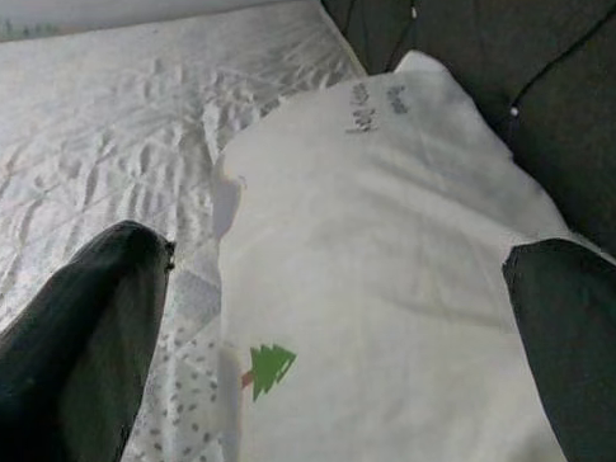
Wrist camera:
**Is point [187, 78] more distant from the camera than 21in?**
Yes.

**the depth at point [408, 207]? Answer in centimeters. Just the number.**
42.1

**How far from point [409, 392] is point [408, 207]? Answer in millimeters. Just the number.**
155

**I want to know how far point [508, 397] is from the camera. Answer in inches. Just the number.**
11.6

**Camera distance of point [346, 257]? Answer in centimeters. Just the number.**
40.4

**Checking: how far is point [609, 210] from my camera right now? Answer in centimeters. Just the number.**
39.7

